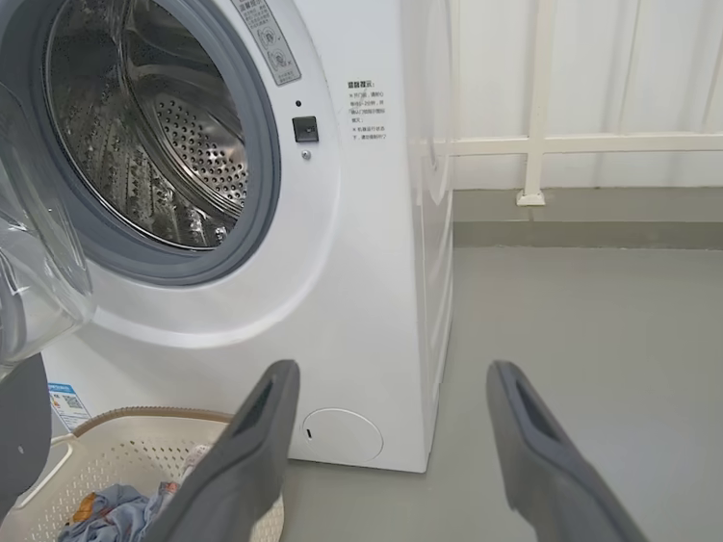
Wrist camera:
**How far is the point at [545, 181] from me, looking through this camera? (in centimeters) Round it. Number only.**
129

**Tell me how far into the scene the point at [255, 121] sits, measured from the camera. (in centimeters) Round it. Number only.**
42

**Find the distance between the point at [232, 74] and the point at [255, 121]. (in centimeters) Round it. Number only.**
4

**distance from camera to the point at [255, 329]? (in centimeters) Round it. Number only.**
53

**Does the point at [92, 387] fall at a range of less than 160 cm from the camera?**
Yes

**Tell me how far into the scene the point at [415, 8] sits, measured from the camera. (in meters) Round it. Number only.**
0.38

